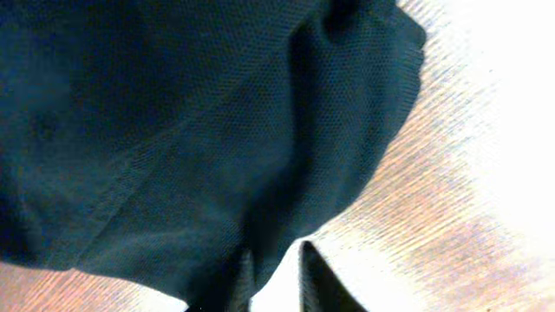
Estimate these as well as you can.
The spot at <76, 217> has a depth from the camera of 9.7 centimeters.
The nearer to the camera, of the spot at <419, 275> and the spot at <303, 68>, is the spot at <303, 68>.
Between the spot at <428, 220> and the spot at <190, 49>, the one closer to the camera is the spot at <190, 49>.
The distance of the spot at <419, 275> from the spot at <76, 217> is about 15.2 centimeters.
